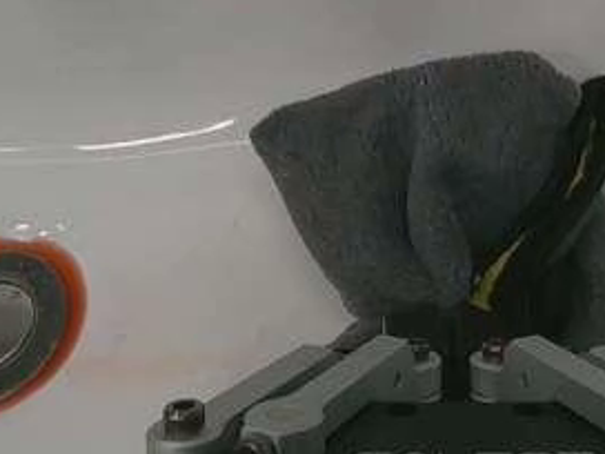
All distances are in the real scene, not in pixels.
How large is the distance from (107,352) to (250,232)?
63mm

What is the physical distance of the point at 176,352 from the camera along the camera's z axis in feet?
1.002

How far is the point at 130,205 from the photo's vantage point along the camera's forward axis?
330mm

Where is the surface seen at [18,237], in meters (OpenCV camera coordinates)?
(-0.105, 0.003, 0.341)

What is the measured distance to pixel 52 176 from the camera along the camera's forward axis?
34.0cm

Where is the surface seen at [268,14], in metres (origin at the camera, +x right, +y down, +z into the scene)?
(-0.011, -0.069, 0.280)

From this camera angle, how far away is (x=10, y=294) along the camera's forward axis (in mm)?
334

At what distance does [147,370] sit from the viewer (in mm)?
306

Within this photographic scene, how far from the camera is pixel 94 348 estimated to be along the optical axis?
315mm

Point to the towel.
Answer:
[434,174]

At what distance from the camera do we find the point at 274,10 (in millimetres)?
278

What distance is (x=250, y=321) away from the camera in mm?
302
